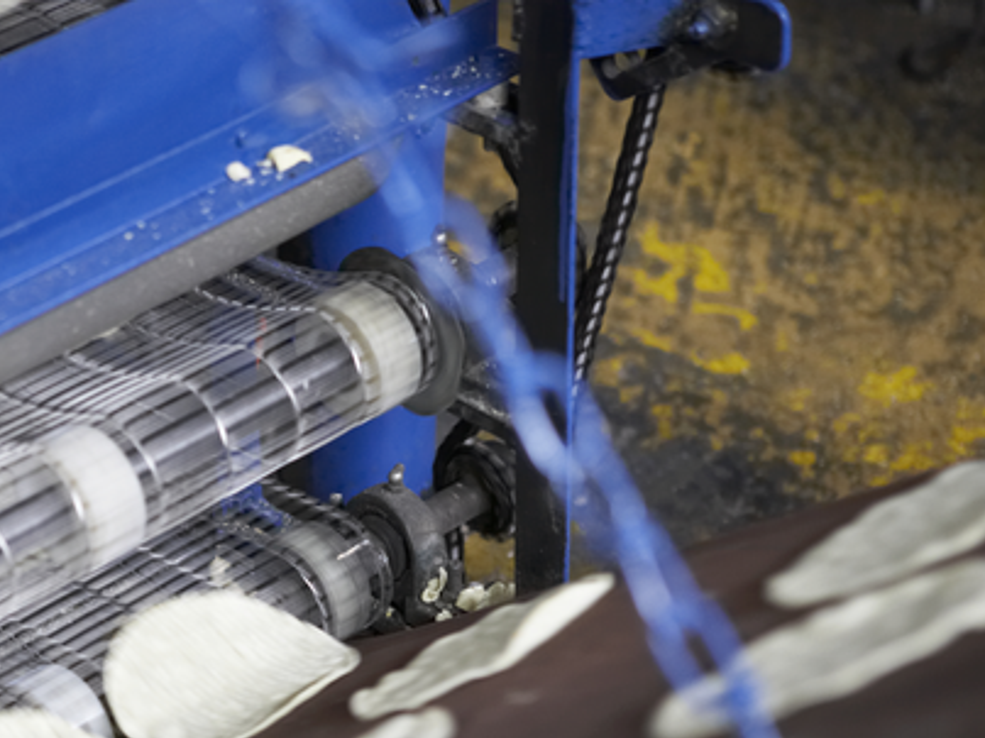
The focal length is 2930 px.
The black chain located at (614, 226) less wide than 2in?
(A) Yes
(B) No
A
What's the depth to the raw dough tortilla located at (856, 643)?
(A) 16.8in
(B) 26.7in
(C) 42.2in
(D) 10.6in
C
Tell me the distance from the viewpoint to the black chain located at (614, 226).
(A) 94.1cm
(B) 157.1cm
B
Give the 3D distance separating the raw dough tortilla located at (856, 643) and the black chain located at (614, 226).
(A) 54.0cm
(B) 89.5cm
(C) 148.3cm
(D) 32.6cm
A
